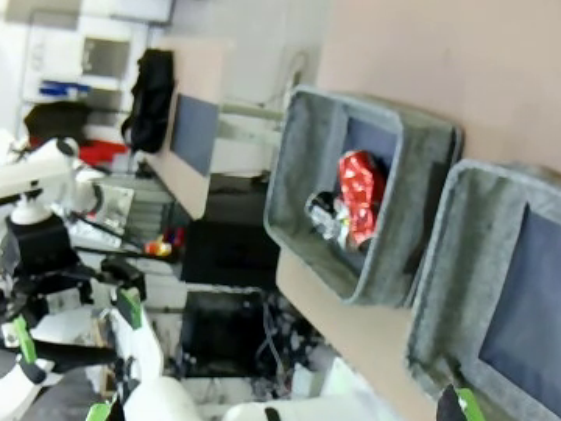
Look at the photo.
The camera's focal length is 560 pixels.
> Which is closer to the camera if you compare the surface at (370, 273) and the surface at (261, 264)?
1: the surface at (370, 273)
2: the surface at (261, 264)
1
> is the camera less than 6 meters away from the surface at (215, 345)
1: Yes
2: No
1
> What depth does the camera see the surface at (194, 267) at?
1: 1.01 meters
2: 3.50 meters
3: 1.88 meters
3
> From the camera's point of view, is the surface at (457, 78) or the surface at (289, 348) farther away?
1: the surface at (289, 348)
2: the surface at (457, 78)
1
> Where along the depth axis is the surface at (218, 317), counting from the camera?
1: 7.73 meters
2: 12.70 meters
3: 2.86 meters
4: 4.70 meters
3
